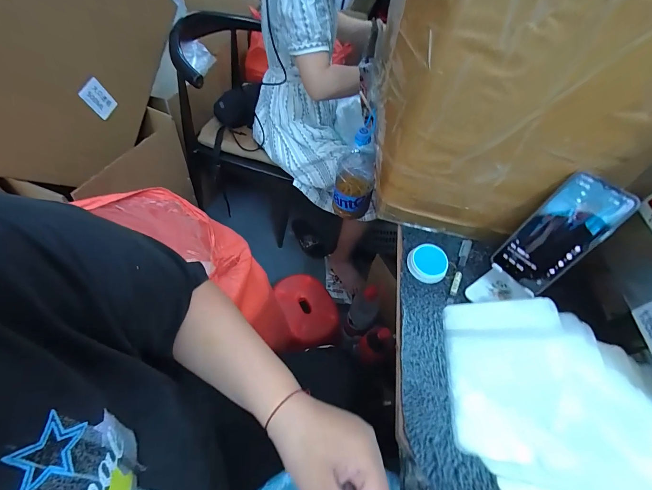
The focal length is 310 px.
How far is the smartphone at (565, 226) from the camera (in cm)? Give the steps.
Edges: (613, 186), (516, 282)
Physical size across the line of sight ≈ 18.6 cm
Size in the image = √((613 − 516)² + (282 − 186)²) = 136 px
Depth = focal length × physical size ÷ size in the image = 310 × 18.6 ÷ 136 = 42.4 cm
